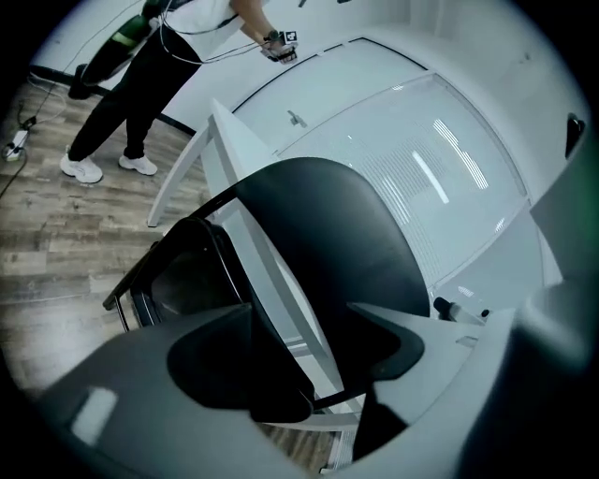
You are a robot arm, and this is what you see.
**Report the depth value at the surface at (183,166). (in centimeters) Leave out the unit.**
46

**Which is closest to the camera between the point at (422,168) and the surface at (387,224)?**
surface at (387,224)

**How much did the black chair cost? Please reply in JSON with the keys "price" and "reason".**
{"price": null, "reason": "The photo shows no price for the chair, so I can't tell what it cost."}

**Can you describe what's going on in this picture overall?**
This is a fisheye view of a room with a wood-look floor, a black chair and a white table with a shiny top that reflects the lights. At the upper left, a person in black trousers and white shoes stands holding a small device, with cables hanging nearby. The gripper's two dark-tipped jaws stick into view at the bottom.

